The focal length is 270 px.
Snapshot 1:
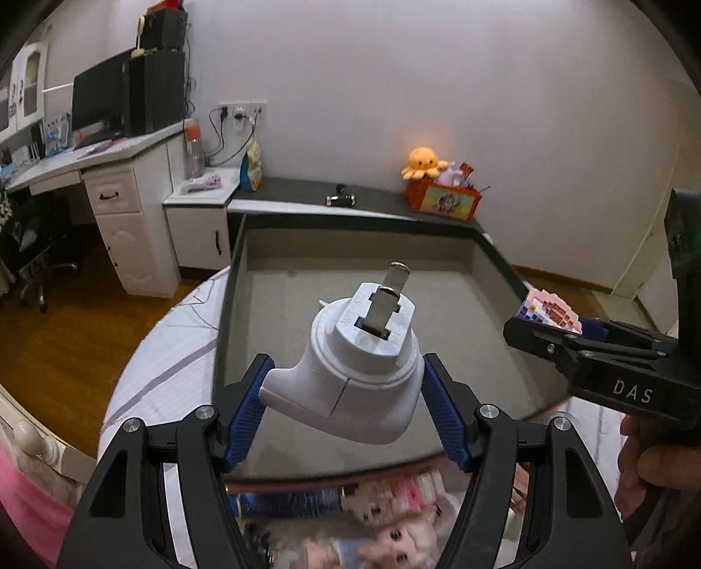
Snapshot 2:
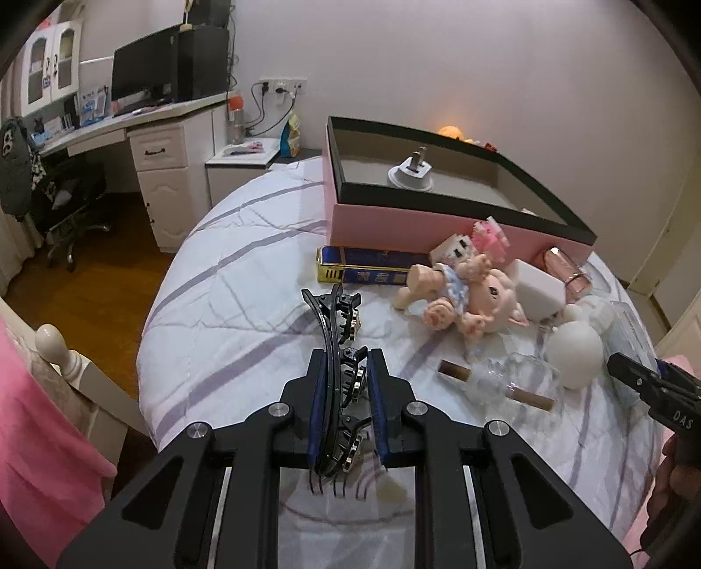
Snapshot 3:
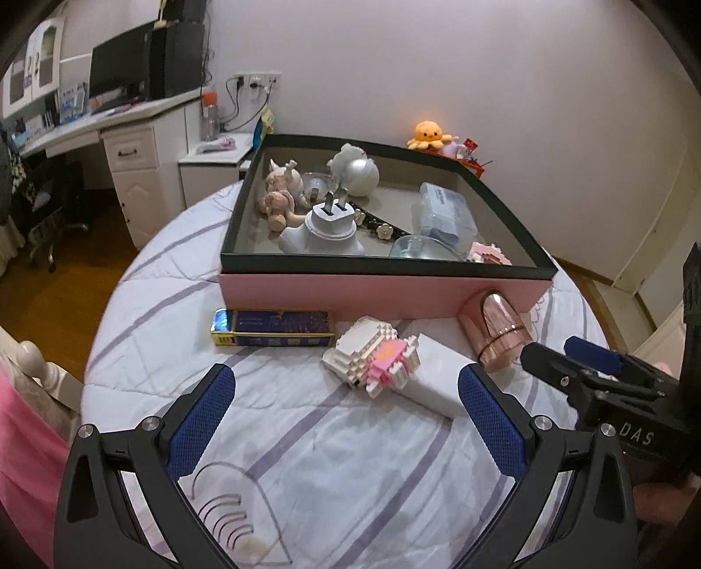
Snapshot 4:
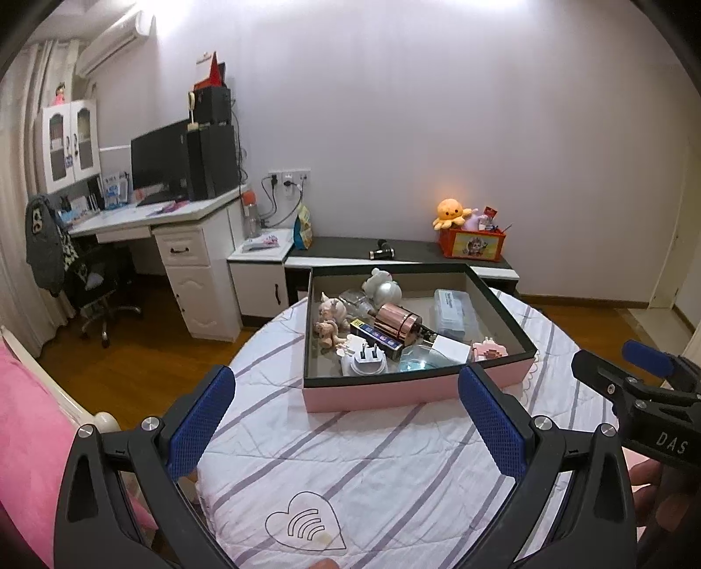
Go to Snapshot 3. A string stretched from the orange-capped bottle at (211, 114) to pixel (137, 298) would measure 50.6 inches.
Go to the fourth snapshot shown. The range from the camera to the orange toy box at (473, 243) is 49.6 inches.
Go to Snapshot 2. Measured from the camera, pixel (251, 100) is 43.3 inches away.
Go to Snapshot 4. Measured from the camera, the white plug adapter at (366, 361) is 10.5 inches away.
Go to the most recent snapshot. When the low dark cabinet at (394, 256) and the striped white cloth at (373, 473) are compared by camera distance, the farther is the low dark cabinet.
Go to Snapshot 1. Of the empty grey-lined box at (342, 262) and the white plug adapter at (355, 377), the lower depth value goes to the white plug adapter.
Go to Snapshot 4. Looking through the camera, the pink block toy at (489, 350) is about 12.2 inches away.
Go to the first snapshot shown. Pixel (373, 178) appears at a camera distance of 50.4 inches.
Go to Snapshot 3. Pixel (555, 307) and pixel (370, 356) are 10.1 inches apart.
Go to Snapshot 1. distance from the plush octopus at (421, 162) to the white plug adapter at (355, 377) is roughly 46.9 inches
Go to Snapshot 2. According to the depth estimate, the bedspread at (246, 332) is 5.2 inches from the camera.
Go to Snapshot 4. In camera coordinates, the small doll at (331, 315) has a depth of 14.3 inches.
